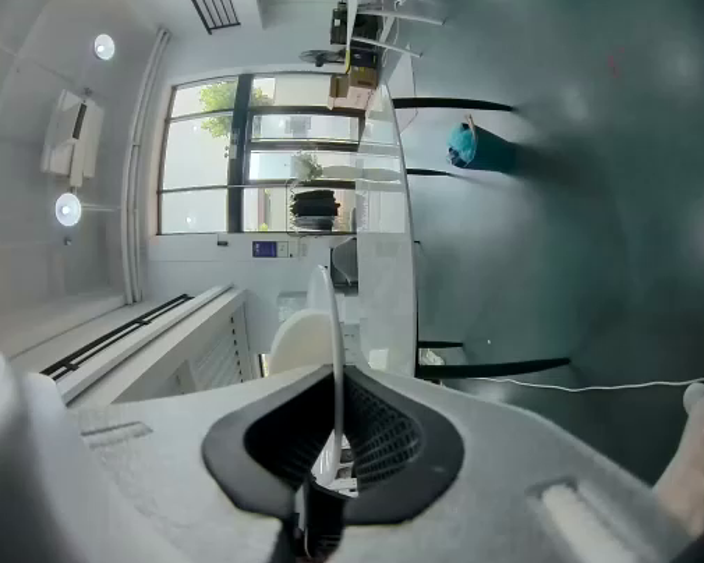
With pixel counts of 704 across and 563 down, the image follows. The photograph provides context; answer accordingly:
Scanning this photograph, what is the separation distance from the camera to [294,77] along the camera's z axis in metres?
3.187

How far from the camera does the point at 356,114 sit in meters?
3.584

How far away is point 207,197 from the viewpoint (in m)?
3.521

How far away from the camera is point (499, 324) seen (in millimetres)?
1041

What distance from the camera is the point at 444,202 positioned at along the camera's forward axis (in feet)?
4.928

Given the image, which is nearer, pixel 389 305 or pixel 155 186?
pixel 389 305

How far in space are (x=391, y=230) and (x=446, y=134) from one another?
1.278m

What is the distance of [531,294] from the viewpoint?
2.717 ft

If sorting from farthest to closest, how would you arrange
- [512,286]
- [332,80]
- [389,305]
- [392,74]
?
1. [332,80]
2. [392,74]
3. [512,286]
4. [389,305]

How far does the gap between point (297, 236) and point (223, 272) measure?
5.280 feet

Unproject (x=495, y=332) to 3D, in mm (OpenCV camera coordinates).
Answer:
(807, 296, 1066)

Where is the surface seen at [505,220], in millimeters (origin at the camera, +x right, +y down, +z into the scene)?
(811, -305, 956)

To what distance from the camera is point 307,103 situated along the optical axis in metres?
3.373

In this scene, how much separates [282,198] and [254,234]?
2.922 ft

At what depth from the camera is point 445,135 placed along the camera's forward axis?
134.1 cm

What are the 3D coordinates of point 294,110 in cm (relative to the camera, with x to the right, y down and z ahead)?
(-112.3, -341.7, 338.9)

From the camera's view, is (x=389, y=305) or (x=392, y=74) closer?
(x=389, y=305)

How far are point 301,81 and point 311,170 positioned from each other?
14.141ft

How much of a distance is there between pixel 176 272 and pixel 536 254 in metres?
5.146

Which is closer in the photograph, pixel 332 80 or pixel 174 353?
pixel 174 353

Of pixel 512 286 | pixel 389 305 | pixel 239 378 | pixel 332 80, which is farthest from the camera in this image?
pixel 239 378

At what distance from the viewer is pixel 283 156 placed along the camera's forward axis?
3612 millimetres

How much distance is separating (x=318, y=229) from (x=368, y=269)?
116.02 inches
